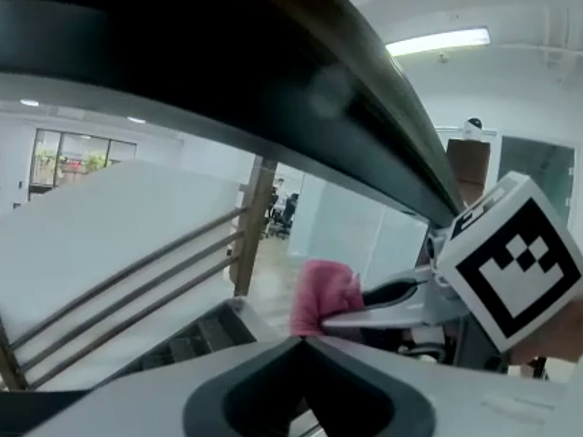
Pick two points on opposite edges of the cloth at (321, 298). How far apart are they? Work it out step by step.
Real size ≈ 5.9 cm
Opposite edges: (294, 298), (362, 298)
Size in the image = 362 − 294 = 68 px
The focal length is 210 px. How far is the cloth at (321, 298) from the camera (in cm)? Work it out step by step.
Distance = focal length × real size ÷ size in the image = 210 × 5.9 ÷ 68 = 18.2 cm
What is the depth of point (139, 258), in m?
1.11
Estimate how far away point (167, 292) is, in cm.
126.7
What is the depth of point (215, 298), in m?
1.49
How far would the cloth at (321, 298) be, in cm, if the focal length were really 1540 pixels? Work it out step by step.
Distance = focal length × real size ÷ size in the image = 1540 × 5.9 ÷ 68 = 133.6 cm
